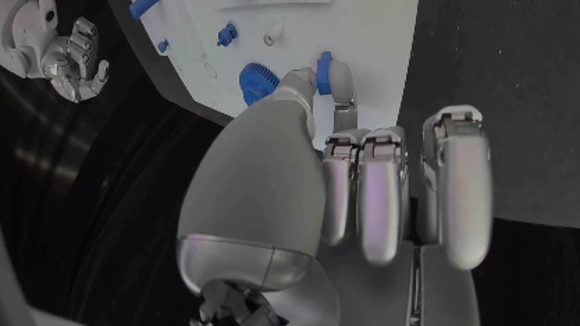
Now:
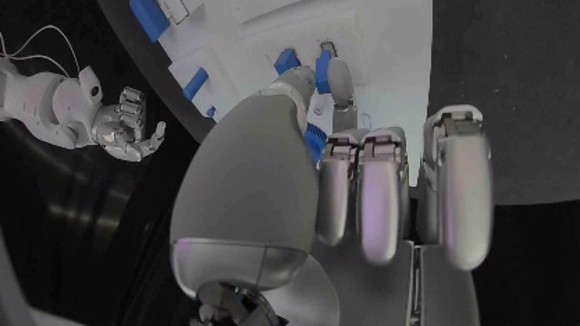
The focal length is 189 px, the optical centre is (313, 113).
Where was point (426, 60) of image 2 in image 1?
out of view
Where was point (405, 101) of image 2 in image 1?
[381, 37]
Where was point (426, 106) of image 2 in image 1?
[408, 50]
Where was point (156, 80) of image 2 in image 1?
[121, 13]
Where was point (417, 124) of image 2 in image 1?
[395, 78]
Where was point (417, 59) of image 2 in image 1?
out of view
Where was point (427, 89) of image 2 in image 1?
[412, 23]
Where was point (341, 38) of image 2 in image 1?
out of view
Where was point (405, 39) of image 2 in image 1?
out of view
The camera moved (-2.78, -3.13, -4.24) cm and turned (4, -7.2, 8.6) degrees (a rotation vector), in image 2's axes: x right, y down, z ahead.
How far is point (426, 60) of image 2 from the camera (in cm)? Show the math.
In image 1: out of view, so can't triangulate
Estimated depth ≈ 12.4 cm
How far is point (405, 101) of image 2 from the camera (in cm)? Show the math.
In image 1: (381, 37)
Lens distortion: too large to triangulate
Estimated depth ≈ 15.7 cm
